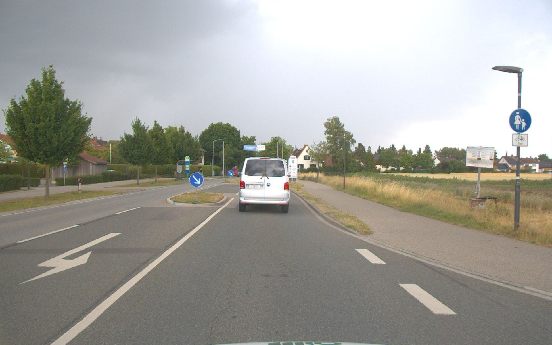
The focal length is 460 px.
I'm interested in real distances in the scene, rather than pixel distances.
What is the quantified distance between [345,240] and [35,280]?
6486 millimetres

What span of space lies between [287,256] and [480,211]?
34.1 feet

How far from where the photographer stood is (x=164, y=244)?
30.7 ft

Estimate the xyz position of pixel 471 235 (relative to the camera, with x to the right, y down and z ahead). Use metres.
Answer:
(4.78, 1.57, 11.58)

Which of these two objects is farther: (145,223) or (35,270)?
(145,223)

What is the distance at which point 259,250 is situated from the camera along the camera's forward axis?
29.3 ft

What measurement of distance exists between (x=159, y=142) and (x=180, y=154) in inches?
411

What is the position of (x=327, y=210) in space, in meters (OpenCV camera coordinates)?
(1.74, 1.43, 17.18)

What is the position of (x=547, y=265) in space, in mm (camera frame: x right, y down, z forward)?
(4574, 1567, 7950)

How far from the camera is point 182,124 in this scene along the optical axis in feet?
217

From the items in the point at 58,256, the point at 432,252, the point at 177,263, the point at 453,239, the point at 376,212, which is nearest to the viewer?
the point at 177,263

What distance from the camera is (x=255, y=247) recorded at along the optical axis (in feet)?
30.5

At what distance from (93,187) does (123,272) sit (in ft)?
125

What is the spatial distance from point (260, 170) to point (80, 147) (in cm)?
1662

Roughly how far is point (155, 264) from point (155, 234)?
3453mm

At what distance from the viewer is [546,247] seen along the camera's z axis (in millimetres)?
9827

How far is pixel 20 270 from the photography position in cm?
694

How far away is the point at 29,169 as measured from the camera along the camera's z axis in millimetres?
73489

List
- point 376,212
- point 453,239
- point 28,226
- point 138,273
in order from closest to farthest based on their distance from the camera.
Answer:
point 138,273, point 453,239, point 28,226, point 376,212

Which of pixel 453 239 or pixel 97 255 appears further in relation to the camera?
pixel 453 239

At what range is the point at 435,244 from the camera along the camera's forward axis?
10.2m

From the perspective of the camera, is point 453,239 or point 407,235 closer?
point 453,239

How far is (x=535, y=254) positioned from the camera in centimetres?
905
